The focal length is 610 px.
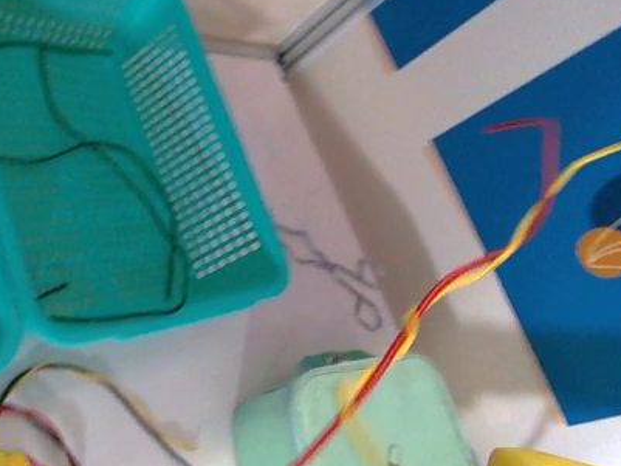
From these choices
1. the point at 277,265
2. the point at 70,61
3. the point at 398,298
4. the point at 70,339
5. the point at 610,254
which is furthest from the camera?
the point at 398,298

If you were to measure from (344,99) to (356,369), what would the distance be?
474 millimetres

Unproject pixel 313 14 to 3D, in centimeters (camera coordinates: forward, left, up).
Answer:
(91.4, -0.3, 32.2)

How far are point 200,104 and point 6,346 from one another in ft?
1.077

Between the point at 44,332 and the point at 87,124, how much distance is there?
11.35 inches

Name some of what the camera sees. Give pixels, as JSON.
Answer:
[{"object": "twisted red-and-yellow cable", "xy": [457, 276]}]

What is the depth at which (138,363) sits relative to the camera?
0.525 m

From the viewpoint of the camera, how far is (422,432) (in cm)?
63.9

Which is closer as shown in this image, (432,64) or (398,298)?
(432,64)

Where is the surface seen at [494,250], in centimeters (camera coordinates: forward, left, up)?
(84.1, -24.4, -2.3)

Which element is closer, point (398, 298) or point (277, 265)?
point (277, 265)

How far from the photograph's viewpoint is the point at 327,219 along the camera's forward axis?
2.733 feet

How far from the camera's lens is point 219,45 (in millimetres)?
842

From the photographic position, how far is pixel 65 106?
0.580 metres

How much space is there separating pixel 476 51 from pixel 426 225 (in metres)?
0.239

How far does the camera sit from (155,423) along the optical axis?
51.1 cm

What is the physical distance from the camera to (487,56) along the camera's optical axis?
813 millimetres

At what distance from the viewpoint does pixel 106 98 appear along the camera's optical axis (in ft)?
2.042
